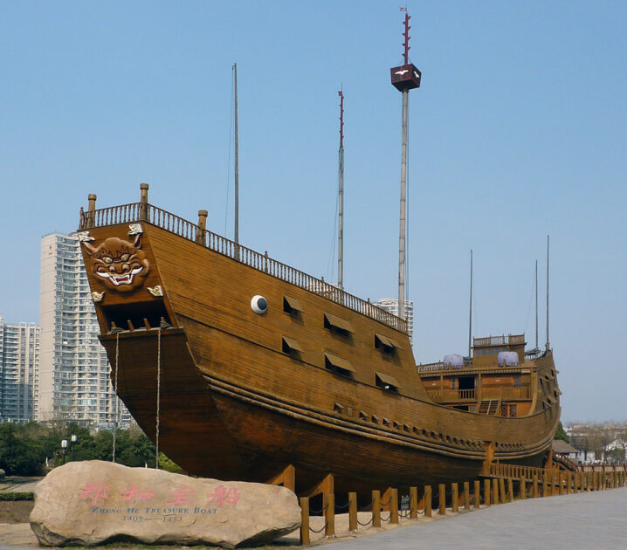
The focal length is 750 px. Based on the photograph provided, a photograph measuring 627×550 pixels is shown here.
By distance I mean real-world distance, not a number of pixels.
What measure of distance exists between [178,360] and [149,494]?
2893mm

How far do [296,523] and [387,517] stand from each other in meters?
6.36

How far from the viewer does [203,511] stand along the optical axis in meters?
13.7

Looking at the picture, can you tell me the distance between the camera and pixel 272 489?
14.3 m

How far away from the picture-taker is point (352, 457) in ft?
64.0

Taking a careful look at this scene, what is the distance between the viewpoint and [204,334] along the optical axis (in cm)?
1596

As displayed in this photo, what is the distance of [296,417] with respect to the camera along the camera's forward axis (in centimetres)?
1755

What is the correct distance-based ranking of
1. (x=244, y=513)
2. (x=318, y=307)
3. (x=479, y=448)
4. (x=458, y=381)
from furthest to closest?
(x=458, y=381) > (x=479, y=448) > (x=318, y=307) > (x=244, y=513)

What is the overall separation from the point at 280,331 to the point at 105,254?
178 inches

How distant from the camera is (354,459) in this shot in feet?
64.4

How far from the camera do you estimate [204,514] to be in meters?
13.6

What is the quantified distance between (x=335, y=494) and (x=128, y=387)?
7.23 m

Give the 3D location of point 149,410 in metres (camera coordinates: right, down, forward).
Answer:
(-3.72, 3.09, 17.16)

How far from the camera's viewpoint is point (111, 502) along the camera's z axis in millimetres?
13812

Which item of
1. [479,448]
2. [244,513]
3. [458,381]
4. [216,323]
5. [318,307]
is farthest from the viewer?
[458,381]

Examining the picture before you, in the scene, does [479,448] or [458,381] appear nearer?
[479,448]

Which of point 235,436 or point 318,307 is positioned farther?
point 318,307

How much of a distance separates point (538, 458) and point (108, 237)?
24.6m

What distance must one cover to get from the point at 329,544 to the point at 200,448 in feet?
14.5

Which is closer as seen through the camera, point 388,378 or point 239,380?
point 239,380

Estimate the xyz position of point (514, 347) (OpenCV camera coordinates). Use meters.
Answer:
(9.33, 3.38, 35.00)

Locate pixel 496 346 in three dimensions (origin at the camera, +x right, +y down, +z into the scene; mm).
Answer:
(8522, 3315, 35156)

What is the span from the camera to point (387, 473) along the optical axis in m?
21.3
